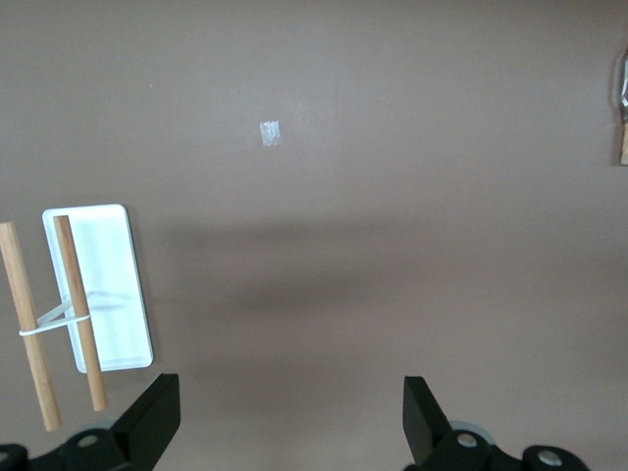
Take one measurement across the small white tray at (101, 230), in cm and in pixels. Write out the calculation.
True span ≈ 24.2 cm
Edges: (83, 207), (114, 369)
Apparent span = sqrt((114 - 83)^2 + (369 - 207)^2) = 165 px
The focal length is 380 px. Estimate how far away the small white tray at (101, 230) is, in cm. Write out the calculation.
Distance = focal length * true span / apparent span = 380 * 24.2 / 165 = 55.7 cm
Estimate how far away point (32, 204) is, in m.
0.51
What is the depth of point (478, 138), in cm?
54.3
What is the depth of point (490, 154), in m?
0.55
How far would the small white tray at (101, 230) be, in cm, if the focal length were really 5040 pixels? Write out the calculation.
Distance = focal length * true span / apparent span = 5040 * 24.2 / 165 = 739.2 cm
